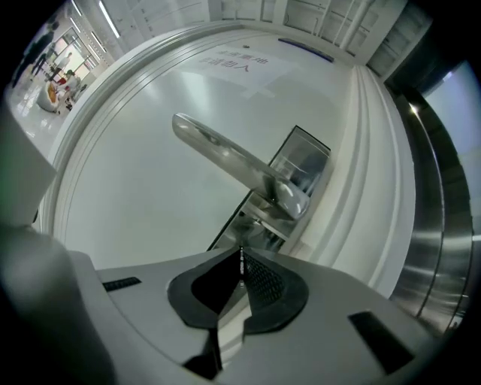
For this image, determine the depth of the polished silver handle located at [288, 201]. Answer in metres. Just the number. -> 0.071
Any idea how wide the polished silver handle located at [288, 201] is? Answer in metres. Just the number. -> 0.020
